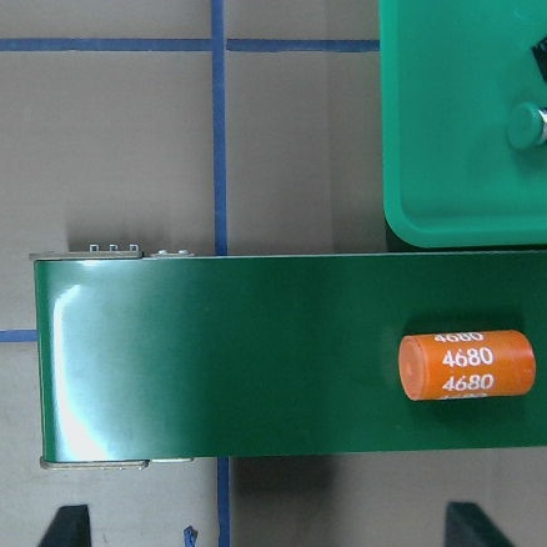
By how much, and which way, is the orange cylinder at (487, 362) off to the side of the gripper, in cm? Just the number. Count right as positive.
+17.1
